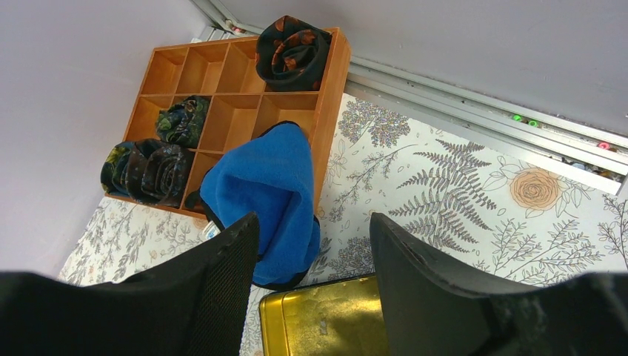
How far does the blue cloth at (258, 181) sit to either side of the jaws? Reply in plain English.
0.055 m left, approximately.
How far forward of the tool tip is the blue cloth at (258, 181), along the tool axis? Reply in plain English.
0.111 m or so.
